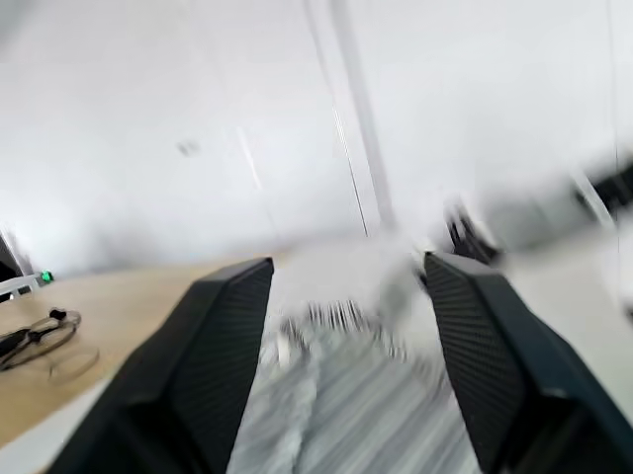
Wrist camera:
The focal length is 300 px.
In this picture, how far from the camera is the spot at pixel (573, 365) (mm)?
52 mm or so.
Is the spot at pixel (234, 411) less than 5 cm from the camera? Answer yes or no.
No
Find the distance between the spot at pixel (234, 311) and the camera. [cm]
7.5 cm from the camera.
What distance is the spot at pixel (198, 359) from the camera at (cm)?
Its depth is about 6.0 cm.
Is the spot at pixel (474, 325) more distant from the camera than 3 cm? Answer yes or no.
Yes
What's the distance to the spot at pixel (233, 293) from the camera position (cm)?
Somewhere near 7.5 cm.
